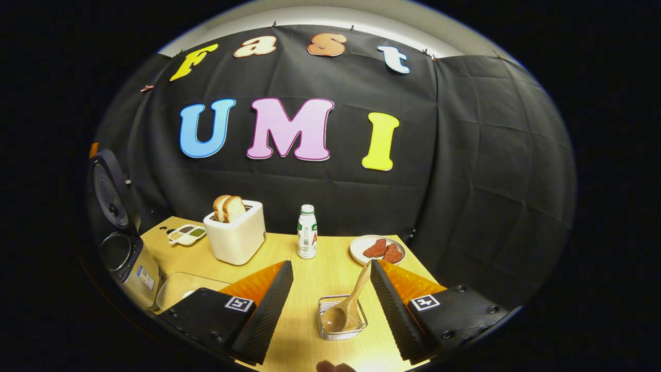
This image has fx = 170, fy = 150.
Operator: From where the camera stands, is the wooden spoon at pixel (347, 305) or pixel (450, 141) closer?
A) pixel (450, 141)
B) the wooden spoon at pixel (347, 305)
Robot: B
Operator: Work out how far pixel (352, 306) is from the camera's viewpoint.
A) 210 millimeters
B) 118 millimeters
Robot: A
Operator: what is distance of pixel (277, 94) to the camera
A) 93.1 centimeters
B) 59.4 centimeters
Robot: B
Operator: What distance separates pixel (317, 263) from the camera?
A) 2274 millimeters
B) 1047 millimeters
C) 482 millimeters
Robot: C
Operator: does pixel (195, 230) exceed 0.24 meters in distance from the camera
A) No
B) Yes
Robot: B
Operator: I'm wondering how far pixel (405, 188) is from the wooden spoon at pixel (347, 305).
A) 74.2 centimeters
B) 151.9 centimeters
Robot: A
